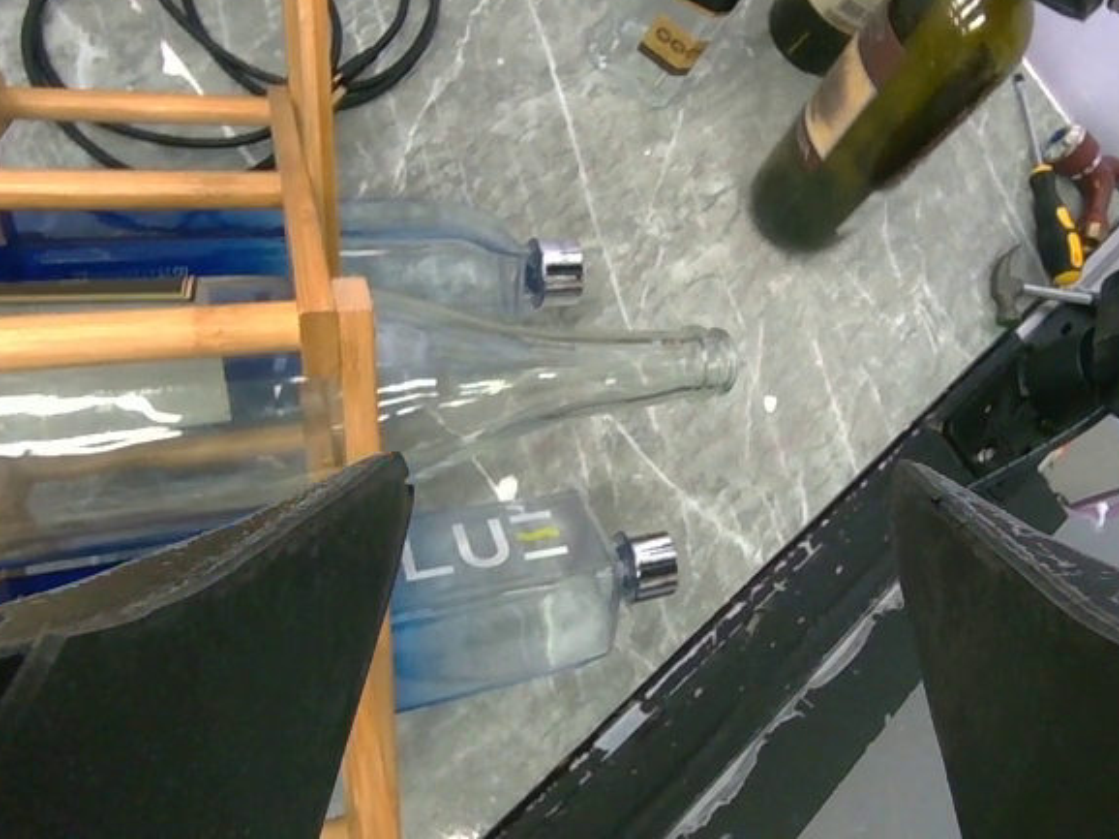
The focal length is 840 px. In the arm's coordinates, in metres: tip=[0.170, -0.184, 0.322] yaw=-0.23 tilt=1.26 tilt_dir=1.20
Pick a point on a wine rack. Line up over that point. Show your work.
Wine rack: pixel (308, 103)
Where the gripper would land: (452, 585)
Offset right in the image ~ -0.075 m
Offset up in the image ~ 0.142 m
Image right, in the arm's axes = (cos(yaw), sin(yaw)) = (cos(-0.23), sin(-0.23)) = (0.974, -0.228)
Image up, in the arm's axes = (-sin(yaw), cos(yaw)) = (0.228, 0.974)
Move = offset right * image right + offset up * image up = -0.075 * (0.974, -0.228) + 0.142 * (0.228, 0.974) = (-0.041, 0.155) m
New position = tip + move = (0.170, -0.184) + (-0.041, 0.155) = (0.129, -0.029) m
Distance to move = sqrt((-0.041)**2 + 0.155**2) = 0.160 m
Lined up before moving (within 0.02 m)? 0.160 >= 0.02, so no
